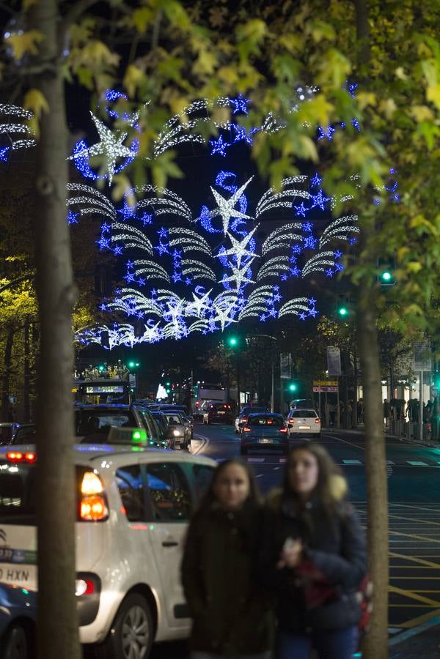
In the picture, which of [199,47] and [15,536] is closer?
[199,47]

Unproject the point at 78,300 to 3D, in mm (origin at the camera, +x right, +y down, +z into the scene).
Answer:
(-5596, -1148, 47656)

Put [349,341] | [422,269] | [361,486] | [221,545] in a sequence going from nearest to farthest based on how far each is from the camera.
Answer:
[221,545], [422,269], [361,486], [349,341]

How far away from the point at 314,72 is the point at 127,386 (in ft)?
100.0

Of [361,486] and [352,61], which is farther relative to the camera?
[361,486]

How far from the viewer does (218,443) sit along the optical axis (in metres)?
53.3

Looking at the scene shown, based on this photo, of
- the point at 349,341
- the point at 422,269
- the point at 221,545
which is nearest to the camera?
the point at 221,545

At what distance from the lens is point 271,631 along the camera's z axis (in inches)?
217

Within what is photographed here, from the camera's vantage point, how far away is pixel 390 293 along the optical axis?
8.02 meters

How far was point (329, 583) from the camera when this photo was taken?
5430 millimetres

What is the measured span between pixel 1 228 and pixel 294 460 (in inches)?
1240

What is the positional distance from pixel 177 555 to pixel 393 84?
13.0ft

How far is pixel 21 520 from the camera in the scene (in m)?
8.84

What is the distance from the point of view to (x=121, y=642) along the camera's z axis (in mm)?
8641

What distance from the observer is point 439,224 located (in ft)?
25.4

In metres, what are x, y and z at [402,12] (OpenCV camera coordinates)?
(1.35, -2.35, 8.89)

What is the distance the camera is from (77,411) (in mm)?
19672

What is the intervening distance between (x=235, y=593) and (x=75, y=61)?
2632 millimetres

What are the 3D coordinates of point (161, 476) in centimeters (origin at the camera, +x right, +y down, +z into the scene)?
(-46, 116, 948)

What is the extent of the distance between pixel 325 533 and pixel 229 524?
0.45 meters

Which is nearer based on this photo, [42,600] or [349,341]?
[42,600]

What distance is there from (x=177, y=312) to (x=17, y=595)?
6493 cm

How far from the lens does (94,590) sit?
8.46m
